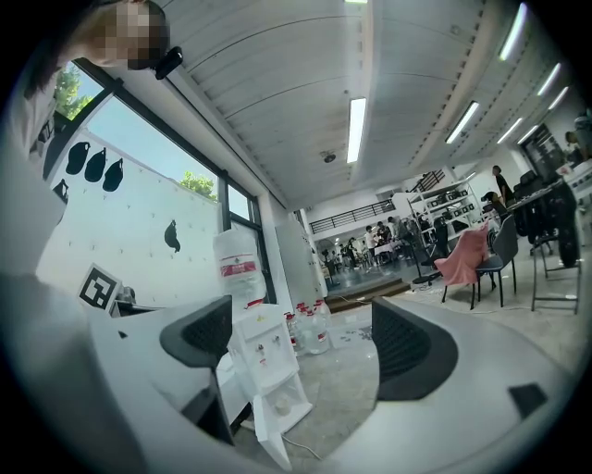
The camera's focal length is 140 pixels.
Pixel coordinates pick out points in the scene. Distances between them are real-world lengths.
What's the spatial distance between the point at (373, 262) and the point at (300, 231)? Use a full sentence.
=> The segment joining the point at (373, 262) and the point at (300, 231) has a length of 10.3 feet.
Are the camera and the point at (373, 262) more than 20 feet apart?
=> Nope.
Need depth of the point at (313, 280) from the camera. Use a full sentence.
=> The distance from the camera to the point at (313, 280) is 7.4 feet.
